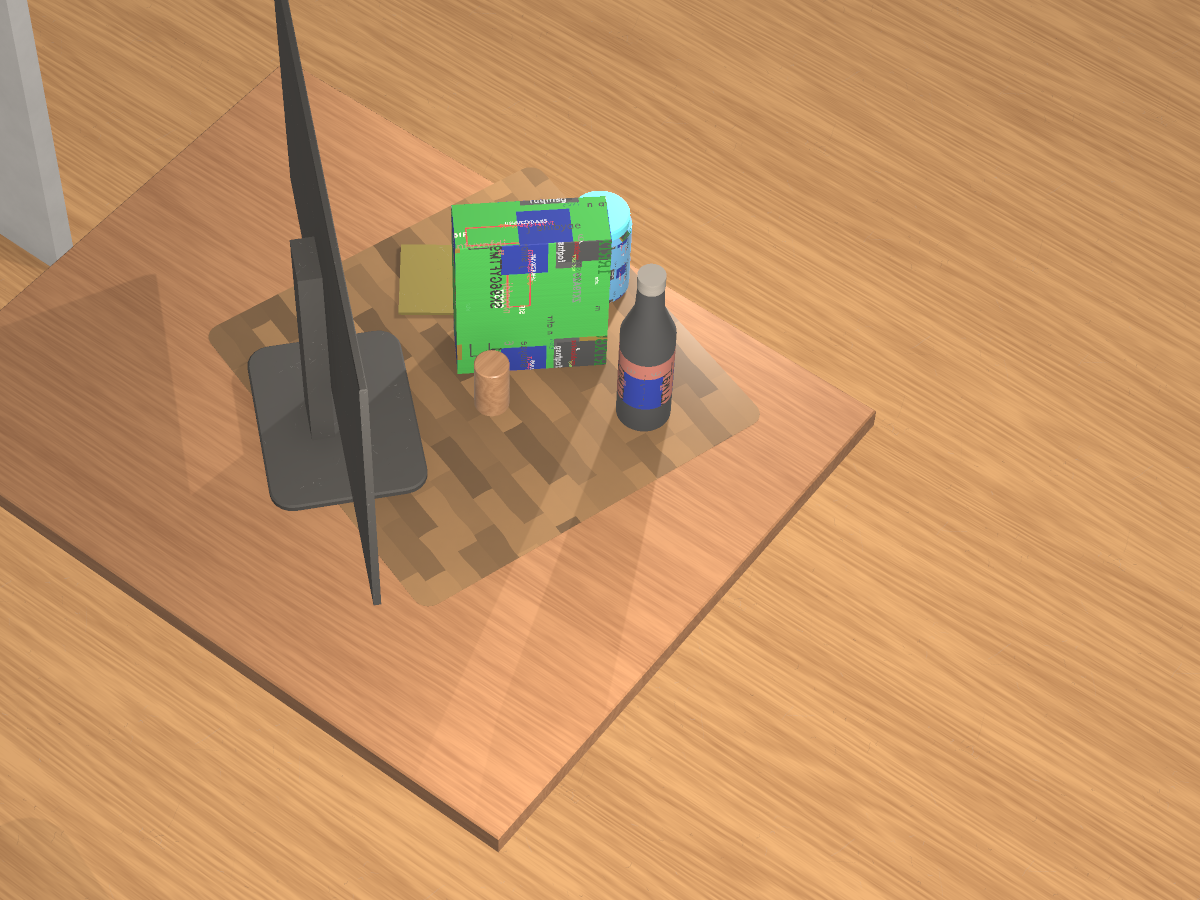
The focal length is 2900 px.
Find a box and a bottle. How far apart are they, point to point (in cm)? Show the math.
Box: at (532, 282), depth ≈ 307.2 cm
Bottle: at (646, 355), depth ≈ 304.0 cm
Offset across the image ≈ 14.4 cm
Depth offset = 307.2 - 304.0 = 3.2 cm
Total distance = sqrt(offset across the image^2 + depth offset^2) = sqrt(14.4^2 + 3.2^2) = 14.8 cm
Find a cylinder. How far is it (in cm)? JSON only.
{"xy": [491, 383], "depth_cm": 310.6}
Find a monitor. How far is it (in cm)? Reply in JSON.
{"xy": [327, 367], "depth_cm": 302.1}
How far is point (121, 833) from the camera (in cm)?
371.9
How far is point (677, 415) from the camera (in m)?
3.163
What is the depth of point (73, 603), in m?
3.921
